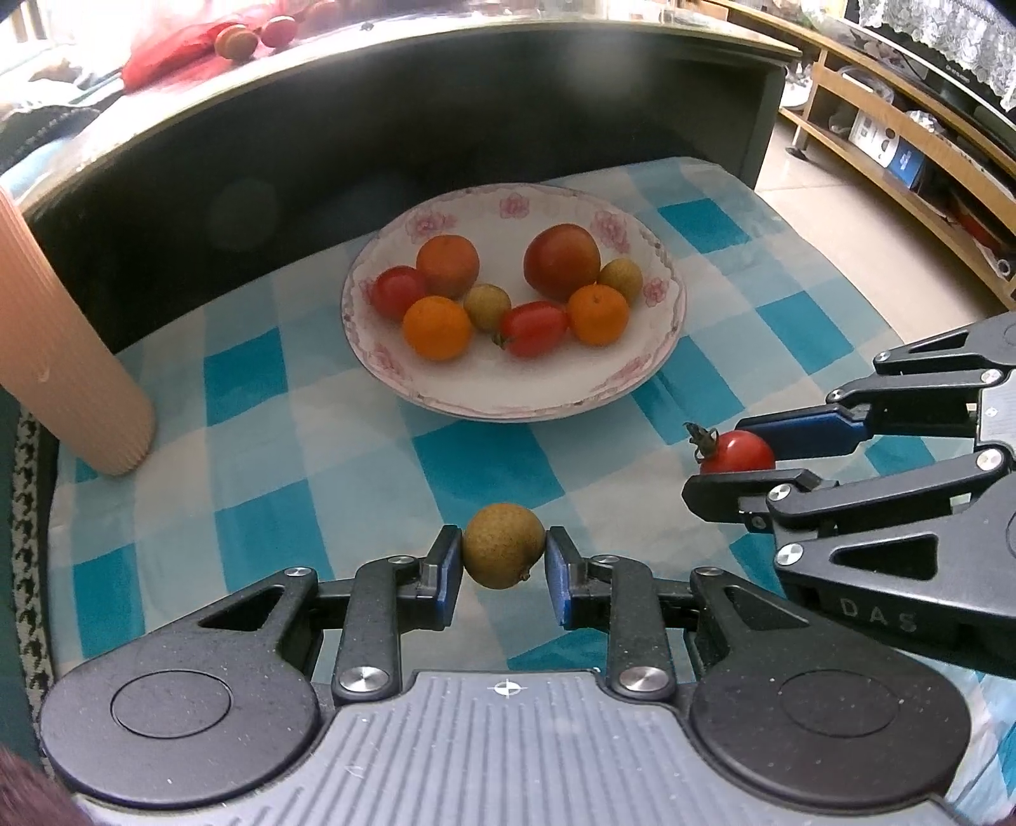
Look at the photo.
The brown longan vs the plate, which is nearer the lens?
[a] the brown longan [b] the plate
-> a
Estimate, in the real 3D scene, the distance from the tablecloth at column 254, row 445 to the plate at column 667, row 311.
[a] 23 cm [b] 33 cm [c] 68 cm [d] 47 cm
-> a
